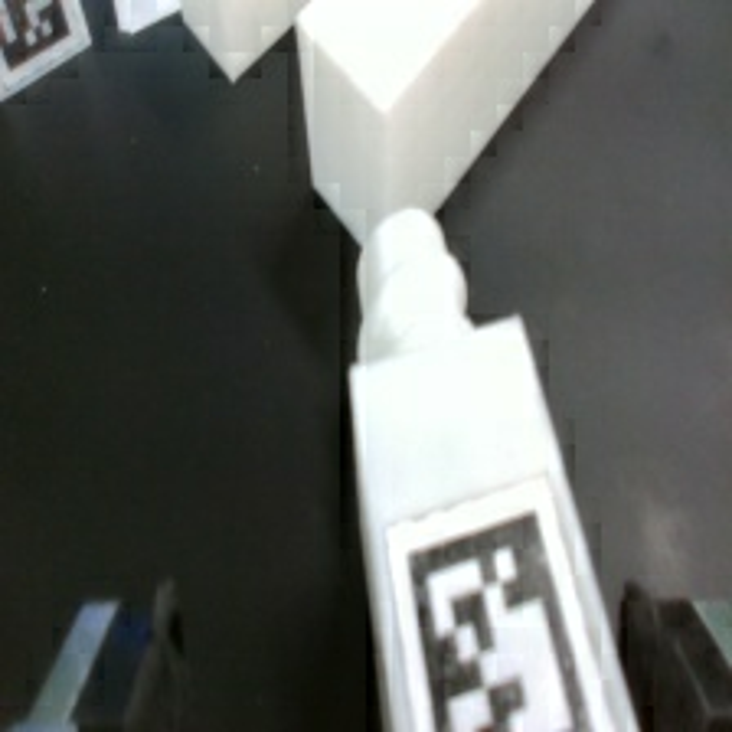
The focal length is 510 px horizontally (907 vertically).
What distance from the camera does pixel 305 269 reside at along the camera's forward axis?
0.14 m

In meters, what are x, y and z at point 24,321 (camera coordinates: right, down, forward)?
(-0.090, -0.006, 0.134)

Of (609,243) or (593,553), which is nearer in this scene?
(593,553)

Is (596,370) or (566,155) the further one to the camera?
(566,155)

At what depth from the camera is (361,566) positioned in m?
0.10

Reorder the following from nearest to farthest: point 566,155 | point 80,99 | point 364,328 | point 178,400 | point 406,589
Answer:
point 406,589, point 364,328, point 178,400, point 566,155, point 80,99

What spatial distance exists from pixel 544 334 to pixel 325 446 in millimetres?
55

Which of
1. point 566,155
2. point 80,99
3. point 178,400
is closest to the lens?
point 178,400

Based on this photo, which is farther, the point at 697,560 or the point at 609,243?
the point at 609,243

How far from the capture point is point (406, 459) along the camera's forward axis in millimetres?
78

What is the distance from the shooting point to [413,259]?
0.10 metres

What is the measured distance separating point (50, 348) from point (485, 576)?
0.11 m

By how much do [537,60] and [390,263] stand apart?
0.275 ft

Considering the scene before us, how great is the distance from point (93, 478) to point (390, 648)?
0.262 feet

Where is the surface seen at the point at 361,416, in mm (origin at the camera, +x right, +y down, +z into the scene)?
(-2, 5, 81)

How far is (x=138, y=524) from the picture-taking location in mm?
111

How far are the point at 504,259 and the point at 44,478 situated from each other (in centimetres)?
11.3

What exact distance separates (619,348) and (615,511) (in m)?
0.03

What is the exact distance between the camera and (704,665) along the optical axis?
67 millimetres

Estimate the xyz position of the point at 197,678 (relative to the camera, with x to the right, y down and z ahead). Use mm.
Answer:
(-33, 34, 98)

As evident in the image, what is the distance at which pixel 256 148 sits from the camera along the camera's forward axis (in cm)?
15.5

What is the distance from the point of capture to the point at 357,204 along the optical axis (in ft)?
0.43

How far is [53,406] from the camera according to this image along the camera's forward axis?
0.12 meters
